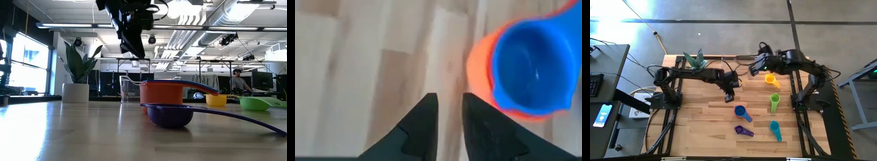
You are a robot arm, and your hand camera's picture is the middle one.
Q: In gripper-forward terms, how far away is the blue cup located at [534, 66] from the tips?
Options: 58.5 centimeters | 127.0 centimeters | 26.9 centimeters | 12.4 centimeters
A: 12.4 centimeters
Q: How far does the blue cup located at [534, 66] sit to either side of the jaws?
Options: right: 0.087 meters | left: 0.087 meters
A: right: 0.087 meters
